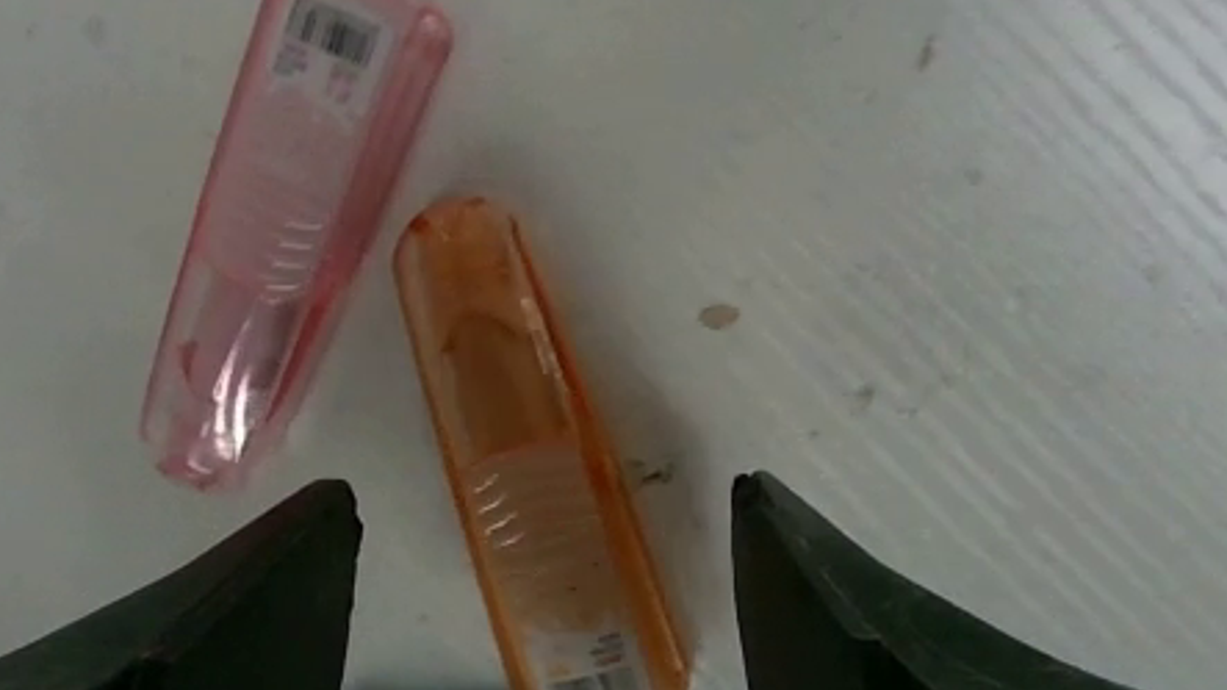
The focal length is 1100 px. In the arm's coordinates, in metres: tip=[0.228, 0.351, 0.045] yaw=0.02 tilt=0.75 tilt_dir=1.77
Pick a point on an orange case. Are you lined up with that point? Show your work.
Orange case: pixel (527, 466)
Where the gripper would land, going straight down: (554, 487)
Offset right in the image ≈ -0.004 m
Offset up in the image ≈ 0.003 m
Image right, in the arm's axes = (cos(yaw), sin(yaw)) = (cos(0.02), sin(0.02)) = (1.000, 0.020)
Image up, in the arm's axes = (-sin(yaw), cos(yaw)) = (-0.020, 1.000)
Move = offset right × image right + offset up × image up = -0.004 × (1.000, 0.020) + 0.003 × (-0.020, 1.000) = (-0.004, 0.003) m
New position = tip + move = (0.228, 0.351) + (-0.004, 0.003) = (0.224, 0.354) m
Length of the move = √((-0.004)² + 0.003²) = 0.005 m
Lined up (within 0.02 m)? 0.005 < 0.02, so yes
